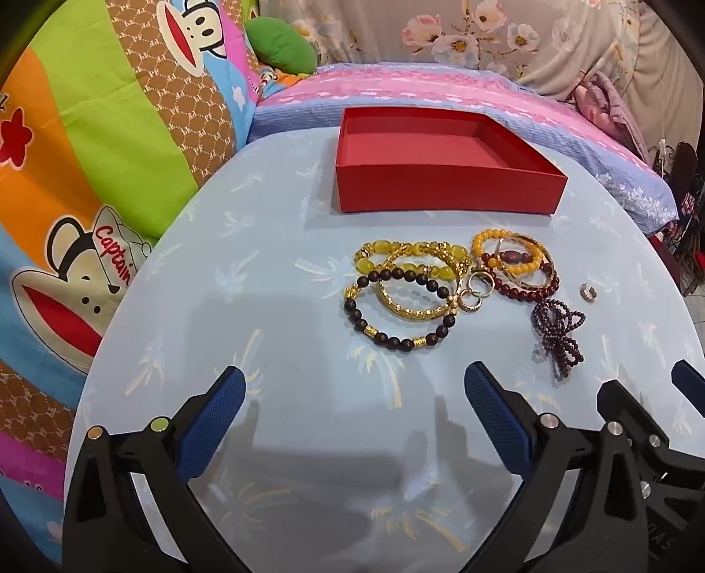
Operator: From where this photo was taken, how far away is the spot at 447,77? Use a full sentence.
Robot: In this image, the depth of the spot at 447,77 is roughly 76.8 centimetres.
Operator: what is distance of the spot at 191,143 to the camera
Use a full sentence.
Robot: Along the camera's viewing axis, the spot at 191,143 is 30.6 centimetres out.
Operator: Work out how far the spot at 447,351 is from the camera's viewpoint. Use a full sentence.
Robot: Along the camera's viewing axis, the spot at 447,351 is 15.8 centimetres out.
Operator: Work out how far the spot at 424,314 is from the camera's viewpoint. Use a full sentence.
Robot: The scene depth at the spot at 424,314 is 17.0 centimetres.
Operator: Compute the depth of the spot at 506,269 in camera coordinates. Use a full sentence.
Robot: The scene depth at the spot at 506,269 is 17.9 centimetres.
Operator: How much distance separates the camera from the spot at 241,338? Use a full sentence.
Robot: In this image, the depth of the spot at 241,338 is roughly 17.2 centimetres.
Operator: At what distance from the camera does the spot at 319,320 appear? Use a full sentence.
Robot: The distance between the lens and the spot at 319,320 is 17.9 centimetres.
